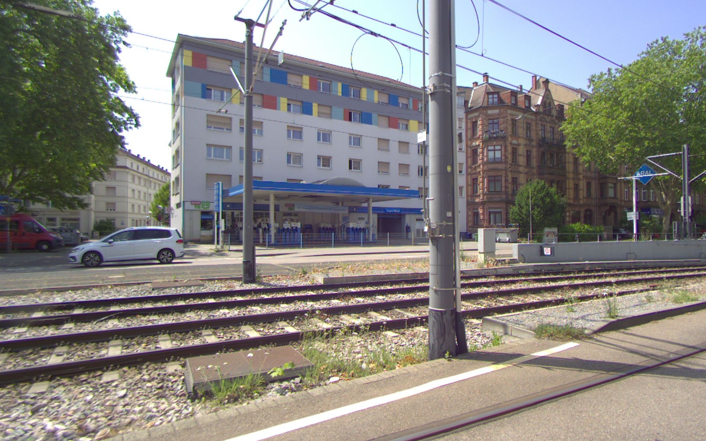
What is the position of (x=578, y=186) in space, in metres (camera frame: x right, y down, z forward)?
(31.93, -4.58, 55.21)

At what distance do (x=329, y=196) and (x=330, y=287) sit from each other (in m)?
33.0

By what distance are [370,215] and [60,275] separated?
3867 centimetres

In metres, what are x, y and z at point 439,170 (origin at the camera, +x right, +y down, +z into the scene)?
(1.04, -0.58, 4.66)

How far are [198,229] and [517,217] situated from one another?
32722 millimetres

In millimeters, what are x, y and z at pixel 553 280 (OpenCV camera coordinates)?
(5907, 1689, 11501)

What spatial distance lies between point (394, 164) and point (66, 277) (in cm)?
4225

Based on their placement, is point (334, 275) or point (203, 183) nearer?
point (334, 275)

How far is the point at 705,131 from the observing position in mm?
35242

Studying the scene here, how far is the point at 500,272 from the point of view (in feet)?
48.3

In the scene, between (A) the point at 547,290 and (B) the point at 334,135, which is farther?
(B) the point at 334,135

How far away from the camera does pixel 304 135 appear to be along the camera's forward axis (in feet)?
143

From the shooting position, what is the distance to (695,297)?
7437 mm

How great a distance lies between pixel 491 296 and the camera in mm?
9688

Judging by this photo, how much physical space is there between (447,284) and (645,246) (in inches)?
1012

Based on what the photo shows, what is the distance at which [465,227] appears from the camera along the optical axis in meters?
48.9

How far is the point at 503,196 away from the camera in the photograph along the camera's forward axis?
45.7 m

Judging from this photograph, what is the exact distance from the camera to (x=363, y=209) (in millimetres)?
47689

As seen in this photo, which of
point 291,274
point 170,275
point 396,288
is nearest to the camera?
point 396,288

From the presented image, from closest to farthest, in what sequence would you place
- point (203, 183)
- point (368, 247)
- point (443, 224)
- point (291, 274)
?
point (443, 224) < point (291, 274) < point (368, 247) < point (203, 183)

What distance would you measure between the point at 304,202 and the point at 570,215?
131 feet

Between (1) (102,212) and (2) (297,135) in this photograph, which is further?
(1) (102,212)

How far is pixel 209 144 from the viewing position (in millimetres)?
38879
